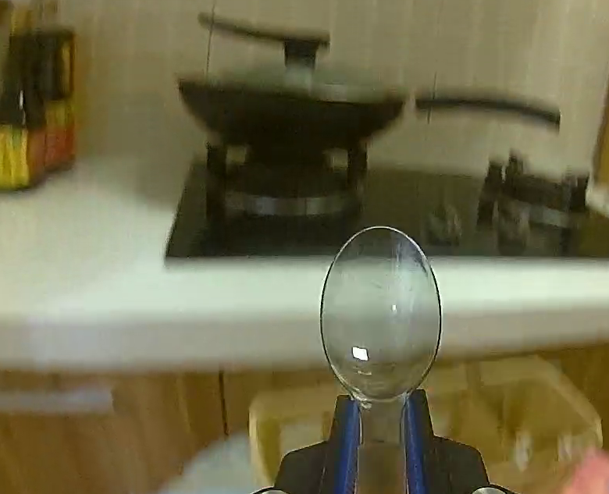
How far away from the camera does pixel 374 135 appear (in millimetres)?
606

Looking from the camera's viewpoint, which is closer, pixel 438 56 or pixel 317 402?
pixel 317 402

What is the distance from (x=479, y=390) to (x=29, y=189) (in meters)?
0.698

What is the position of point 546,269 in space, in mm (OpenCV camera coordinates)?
(277, 23, 500)

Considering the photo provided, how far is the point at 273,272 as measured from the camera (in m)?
0.447

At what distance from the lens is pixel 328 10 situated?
0.850 metres

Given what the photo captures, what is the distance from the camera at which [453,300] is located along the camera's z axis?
42.1cm

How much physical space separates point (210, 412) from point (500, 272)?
33.2cm

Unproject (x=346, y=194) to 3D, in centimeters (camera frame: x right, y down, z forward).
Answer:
(5.6, -7.1, 64.9)

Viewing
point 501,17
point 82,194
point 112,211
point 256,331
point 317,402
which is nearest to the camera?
point 317,402

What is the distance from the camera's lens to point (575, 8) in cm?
88.8

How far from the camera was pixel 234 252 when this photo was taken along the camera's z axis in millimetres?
476

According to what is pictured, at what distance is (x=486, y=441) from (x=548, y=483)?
49 millimetres

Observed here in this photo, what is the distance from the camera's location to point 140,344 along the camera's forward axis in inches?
14.96

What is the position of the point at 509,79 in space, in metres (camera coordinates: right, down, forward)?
(0.437, -0.383, 0.947)

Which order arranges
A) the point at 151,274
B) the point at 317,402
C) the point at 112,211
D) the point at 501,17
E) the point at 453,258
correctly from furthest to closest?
the point at 501,17 → the point at 112,211 → the point at 453,258 → the point at 151,274 → the point at 317,402

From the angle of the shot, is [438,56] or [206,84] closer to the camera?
[206,84]

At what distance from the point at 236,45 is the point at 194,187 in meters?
0.349

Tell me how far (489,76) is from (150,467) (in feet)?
3.148

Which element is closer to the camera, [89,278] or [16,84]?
[89,278]

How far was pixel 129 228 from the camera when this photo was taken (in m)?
0.535

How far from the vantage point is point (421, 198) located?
2.280 feet

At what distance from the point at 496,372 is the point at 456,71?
0.825 meters
